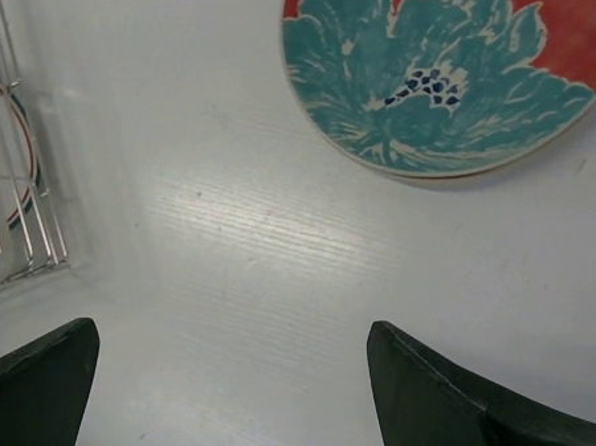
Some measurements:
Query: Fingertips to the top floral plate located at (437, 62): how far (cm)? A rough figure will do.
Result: 28 cm.
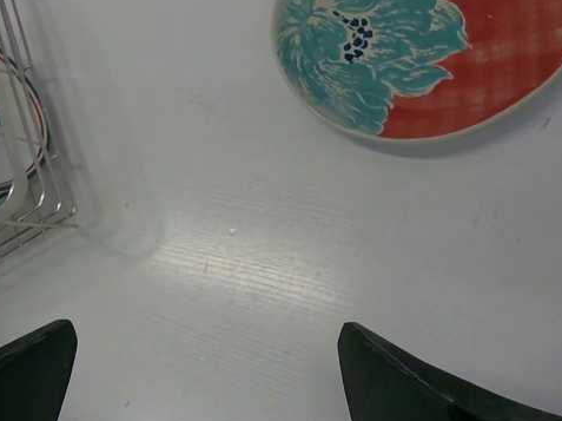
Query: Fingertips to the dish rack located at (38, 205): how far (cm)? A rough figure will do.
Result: 36 cm.
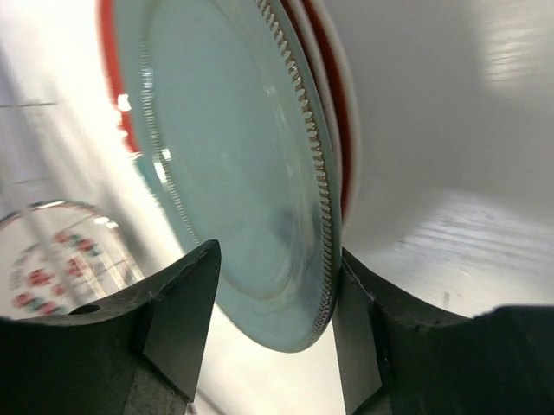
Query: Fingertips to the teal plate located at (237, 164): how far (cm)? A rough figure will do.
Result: 6 cm.
